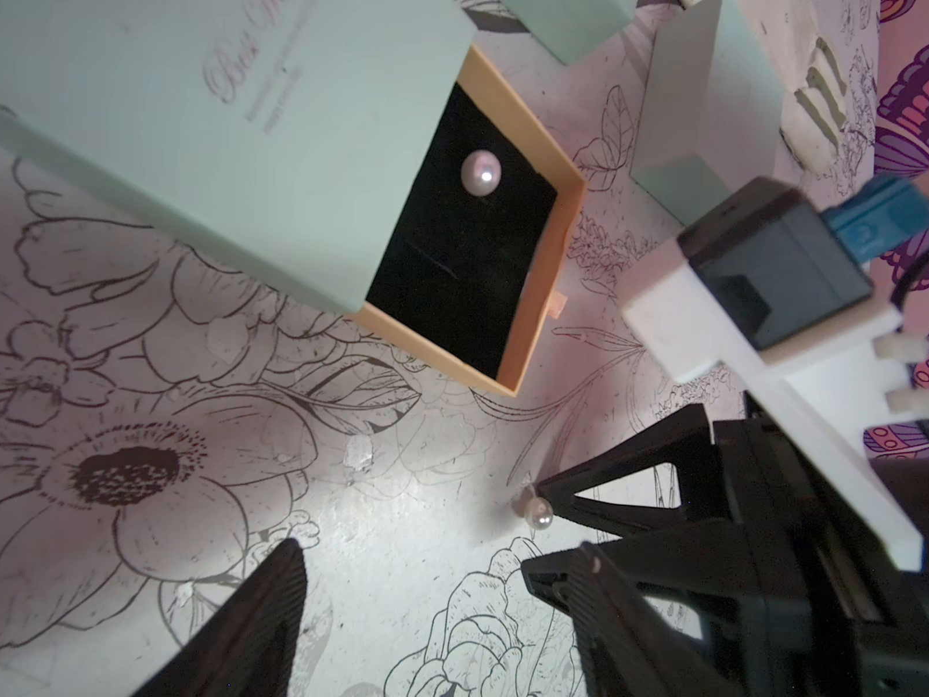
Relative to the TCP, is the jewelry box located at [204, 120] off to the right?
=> no
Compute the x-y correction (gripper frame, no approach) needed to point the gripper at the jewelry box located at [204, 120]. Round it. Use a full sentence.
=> In gripper coordinates, pointing the fingers straight at the jewelry box located at [204, 120] calls for a shift of 0.05m left and 0.09m up.
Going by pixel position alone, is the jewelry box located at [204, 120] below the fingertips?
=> No.
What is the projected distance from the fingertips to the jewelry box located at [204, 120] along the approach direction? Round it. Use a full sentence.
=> Along the gripper's pointing direction, the jewelry box located at [204, 120] lies ahead of the fingertips by 0.03m.
